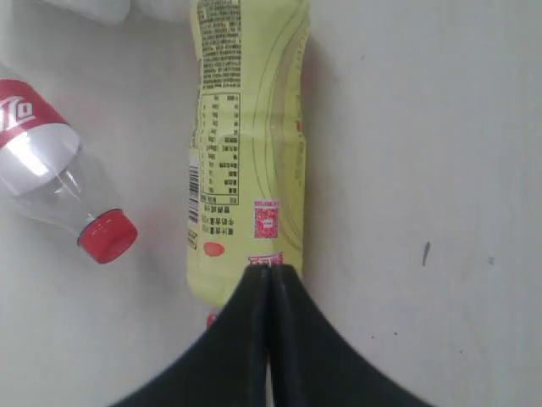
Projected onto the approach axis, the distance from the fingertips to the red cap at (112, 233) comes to 5.0 in.
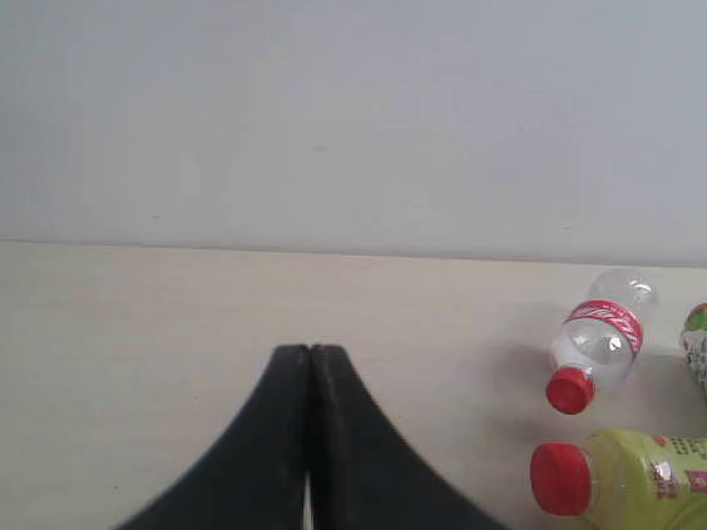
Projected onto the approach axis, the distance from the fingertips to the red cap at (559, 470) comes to 7.7 in.
